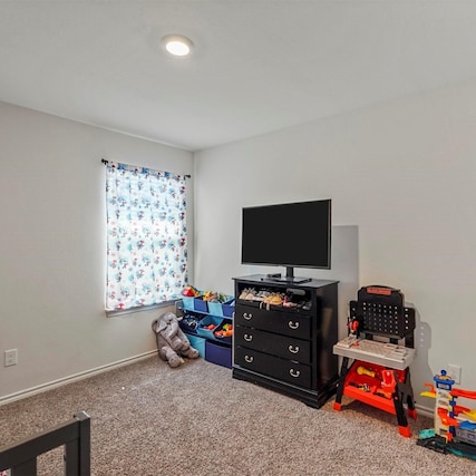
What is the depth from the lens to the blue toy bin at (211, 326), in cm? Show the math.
Opposite edges: (213, 315), (205, 338)
True span across the view ~ 26.1 cm
Span in the image = sqrt((213 - 205)**2 + (338 - 315)**2) = 24 px
Focal length ~ 330 px
Distance from the camera = focal length * true span / span in the image = 330 * 26.1 / 24 = 358.9 cm
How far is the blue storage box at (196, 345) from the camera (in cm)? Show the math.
Opposite edges: (186, 333), (204, 357)
True span across the view ~ 32.6 cm
Span in the image = sqrt((204 - 186)**2 + (357 - 333)**2) = 30 px
Distance from the camera = focal length * true span / span in the image = 330 * 32.6 / 30 = 358.6 cm
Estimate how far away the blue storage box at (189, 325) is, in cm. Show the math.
Opposite edges: (177, 320), (198, 325)
True span across the view ~ 24.0 cm
Span in the image = sqrt((198 - 177)**2 + (325 - 320)**2) = 22 px
Distance from the camera = focal length * true span / span in the image = 330 * 24.0 / 22 = 360.0 cm
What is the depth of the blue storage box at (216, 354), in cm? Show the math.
Opposite edges: (206, 340), (230, 368)
True span across the view ~ 38.3 cm
Span in the image = sqrt((230 - 206)**2 + (368 - 340)**2) = 37 px
Distance from the camera = focal length * true span / span in the image = 330 * 38.3 / 37 = 341.6 cm
